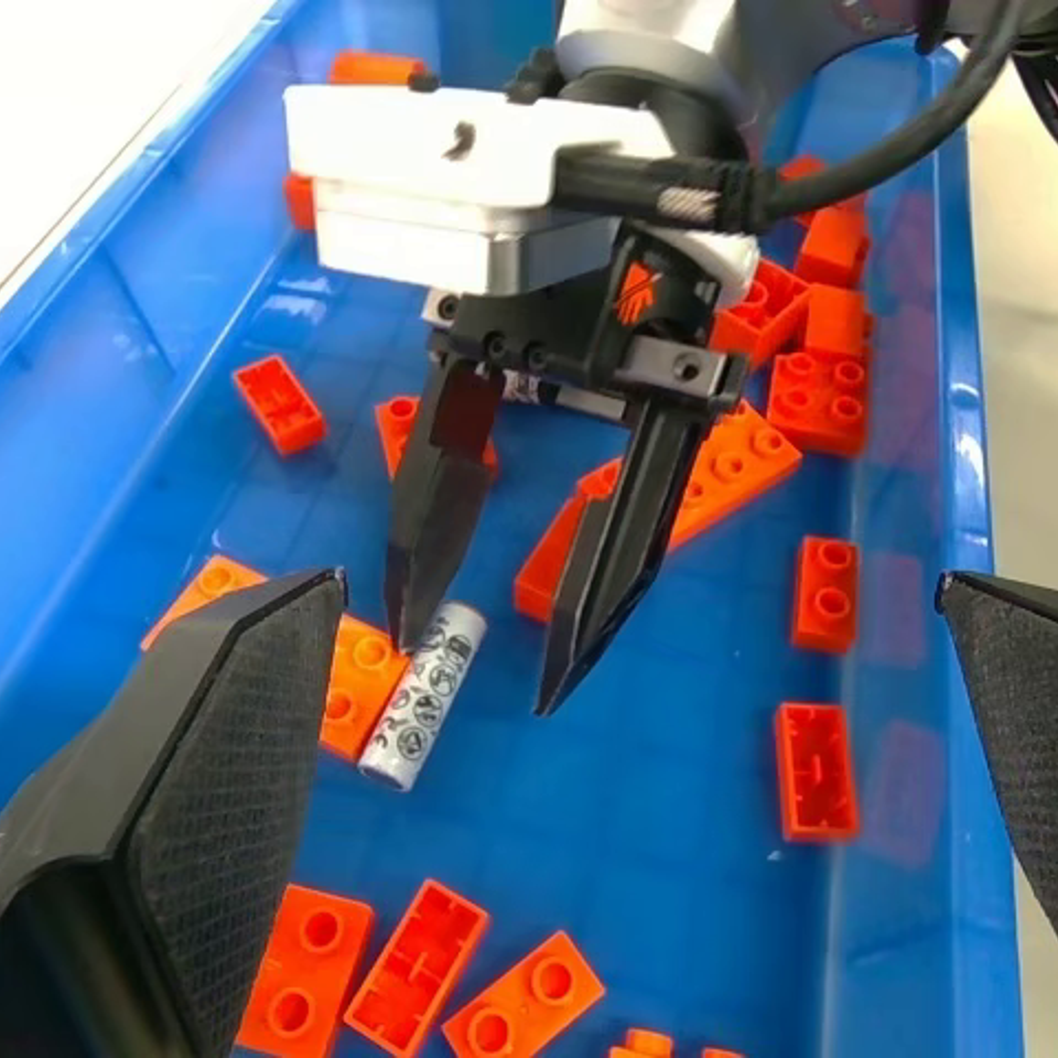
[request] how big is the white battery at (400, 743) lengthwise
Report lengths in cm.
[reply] 4.7 cm
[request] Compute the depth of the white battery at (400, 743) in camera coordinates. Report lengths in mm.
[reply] 201 mm
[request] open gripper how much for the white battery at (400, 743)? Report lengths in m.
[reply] 0.013 m
